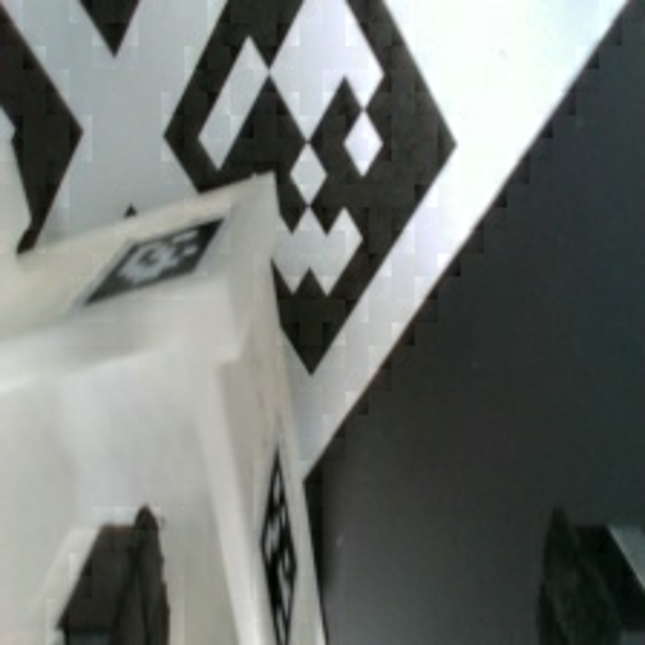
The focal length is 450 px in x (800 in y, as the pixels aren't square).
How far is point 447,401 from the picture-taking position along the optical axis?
11.7 centimetres

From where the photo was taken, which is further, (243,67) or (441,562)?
(441,562)

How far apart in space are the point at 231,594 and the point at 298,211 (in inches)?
2.03

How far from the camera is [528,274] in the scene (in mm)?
109

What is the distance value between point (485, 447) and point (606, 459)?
0.101ft

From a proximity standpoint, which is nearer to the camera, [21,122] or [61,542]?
[21,122]

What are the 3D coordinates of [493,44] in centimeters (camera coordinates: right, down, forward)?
(3.6, -3.3, 9.9)

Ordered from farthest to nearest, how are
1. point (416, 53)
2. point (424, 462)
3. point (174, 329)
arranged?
point (424, 462) → point (416, 53) → point (174, 329)

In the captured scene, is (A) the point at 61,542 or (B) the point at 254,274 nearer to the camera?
(B) the point at 254,274

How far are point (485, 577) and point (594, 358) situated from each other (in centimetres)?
4.4

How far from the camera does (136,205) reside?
0.111 meters

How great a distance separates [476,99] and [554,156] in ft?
0.064

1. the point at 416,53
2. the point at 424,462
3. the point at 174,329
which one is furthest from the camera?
the point at 424,462

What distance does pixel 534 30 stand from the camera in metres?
0.098

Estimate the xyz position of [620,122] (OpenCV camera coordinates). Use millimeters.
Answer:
(65, -24, 101)

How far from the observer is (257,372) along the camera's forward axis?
3.64 inches

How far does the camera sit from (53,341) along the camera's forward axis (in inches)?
2.86

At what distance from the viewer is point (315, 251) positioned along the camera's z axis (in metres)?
0.111

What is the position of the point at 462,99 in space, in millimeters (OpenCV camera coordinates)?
(30, -27, 102)

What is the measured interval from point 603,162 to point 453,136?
34mm

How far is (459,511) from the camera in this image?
0.405ft

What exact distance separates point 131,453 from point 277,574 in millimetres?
54

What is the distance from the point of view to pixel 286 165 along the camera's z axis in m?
0.107
